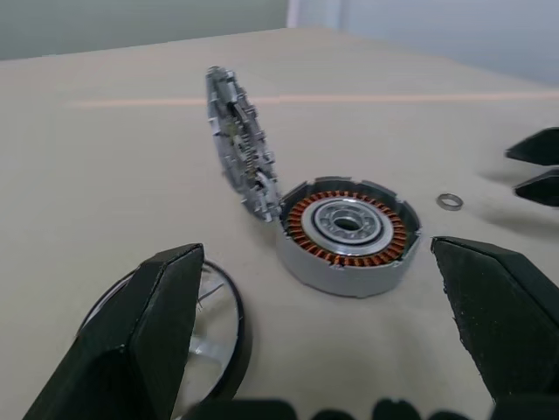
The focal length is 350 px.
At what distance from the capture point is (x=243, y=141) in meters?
0.182

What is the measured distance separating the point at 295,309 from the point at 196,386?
0.065 metres

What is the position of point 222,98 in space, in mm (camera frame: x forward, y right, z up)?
(176, -29, 59)

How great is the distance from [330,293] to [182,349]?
128 millimetres

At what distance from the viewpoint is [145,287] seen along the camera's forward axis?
70 millimetres

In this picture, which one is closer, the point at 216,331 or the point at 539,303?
the point at 539,303

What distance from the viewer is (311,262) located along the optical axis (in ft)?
0.608

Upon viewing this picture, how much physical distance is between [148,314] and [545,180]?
0.809 feet

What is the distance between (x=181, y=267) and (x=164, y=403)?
2.9 centimetres

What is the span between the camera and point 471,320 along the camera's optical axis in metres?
0.084

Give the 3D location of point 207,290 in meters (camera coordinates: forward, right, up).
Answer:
(0.180, -0.038, -0.041)

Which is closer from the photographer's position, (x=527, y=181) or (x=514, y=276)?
(x=514, y=276)

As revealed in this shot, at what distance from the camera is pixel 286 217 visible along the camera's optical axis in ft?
0.694

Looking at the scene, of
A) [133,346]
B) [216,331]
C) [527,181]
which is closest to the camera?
[133,346]

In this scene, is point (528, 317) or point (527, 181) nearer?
point (528, 317)

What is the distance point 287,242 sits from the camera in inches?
7.57

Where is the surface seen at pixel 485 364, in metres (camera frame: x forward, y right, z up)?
(0.078, 0.047, -0.035)

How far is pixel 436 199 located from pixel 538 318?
0.222m

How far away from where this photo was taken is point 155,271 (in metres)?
0.076

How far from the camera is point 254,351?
16.5 centimetres

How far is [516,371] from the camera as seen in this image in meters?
0.068

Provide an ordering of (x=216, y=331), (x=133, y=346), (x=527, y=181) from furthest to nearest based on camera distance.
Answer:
(x=527, y=181), (x=216, y=331), (x=133, y=346)

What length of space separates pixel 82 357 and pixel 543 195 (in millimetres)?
262
